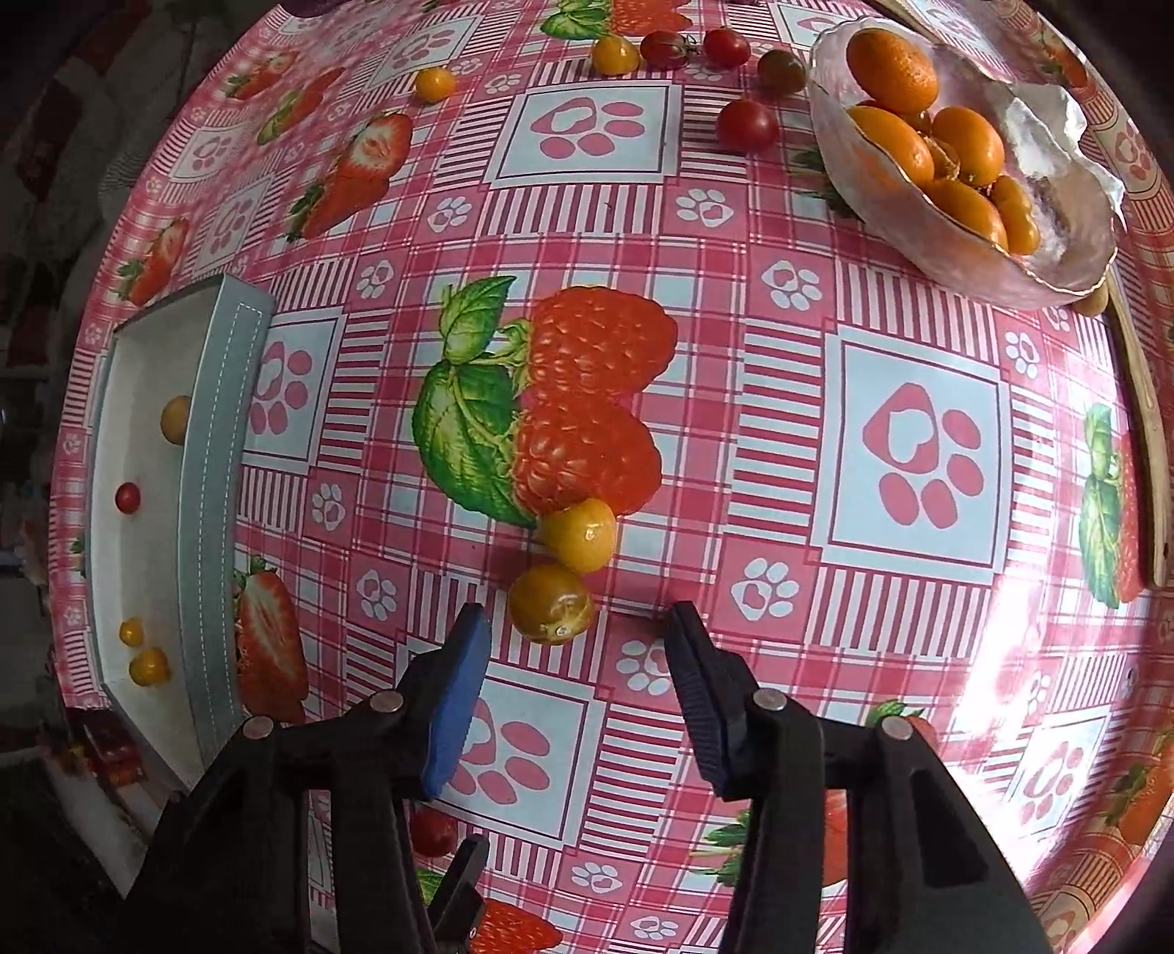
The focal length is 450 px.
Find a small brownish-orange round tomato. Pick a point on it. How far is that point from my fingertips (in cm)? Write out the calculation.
Where the fingertips would meet: at (579, 625), depth ≈ 12.9 cm
Small brownish-orange round tomato: at (552, 607), depth ≈ 11.6 cm
Ahead = object depth - fingertip depth = 11.6 - 12.9 = -1.3 cm
Right of the fingertips ≈ -0.7 cm
Down from the fingertips ≈ -0.8 cm
Total distance = sqrt(ahead^2 + right^2 + down^2) = sqrt((-1.3)^2 + (-0.7)^2 + (-0.8)^2) = 1.7 cm
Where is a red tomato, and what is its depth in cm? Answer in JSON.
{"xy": [748, 130], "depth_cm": 10.9}
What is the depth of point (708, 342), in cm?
12.5
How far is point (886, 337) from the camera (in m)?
0.111
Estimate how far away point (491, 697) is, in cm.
13.8
